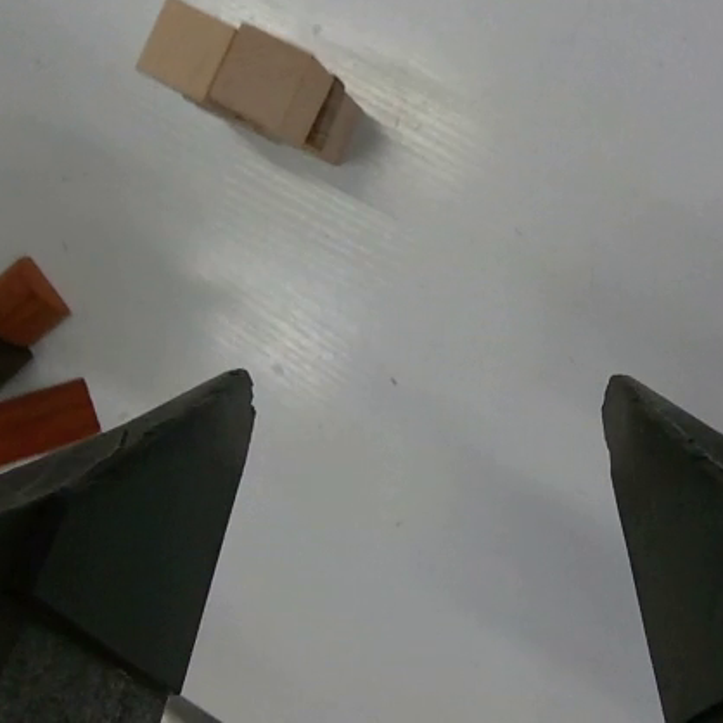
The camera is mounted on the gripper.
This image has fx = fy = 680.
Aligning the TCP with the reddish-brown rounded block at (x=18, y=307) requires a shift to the left.
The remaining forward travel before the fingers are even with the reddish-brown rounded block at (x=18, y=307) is 122 mm.
